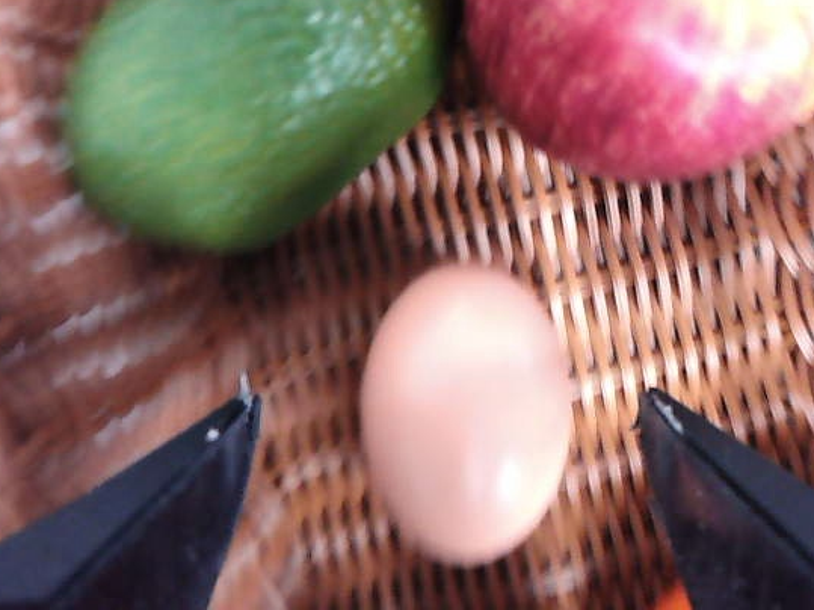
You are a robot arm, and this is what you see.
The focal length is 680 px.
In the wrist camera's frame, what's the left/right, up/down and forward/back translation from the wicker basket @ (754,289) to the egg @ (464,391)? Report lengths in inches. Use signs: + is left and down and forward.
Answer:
(2.7, 0.6, -1.6)
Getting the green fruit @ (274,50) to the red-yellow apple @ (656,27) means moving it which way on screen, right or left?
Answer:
right
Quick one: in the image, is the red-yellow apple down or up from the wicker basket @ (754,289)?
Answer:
up
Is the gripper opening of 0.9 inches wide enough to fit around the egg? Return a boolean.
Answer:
false
